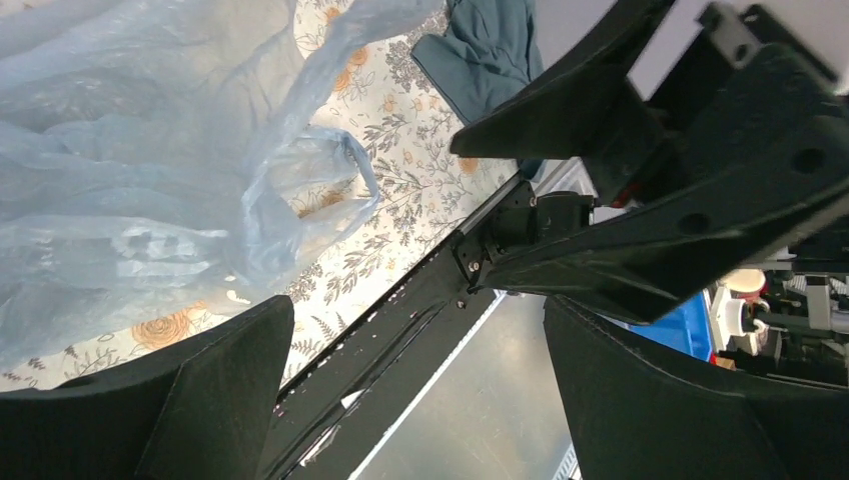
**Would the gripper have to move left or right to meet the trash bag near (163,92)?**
Left.

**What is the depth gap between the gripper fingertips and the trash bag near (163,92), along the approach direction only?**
225 mm.

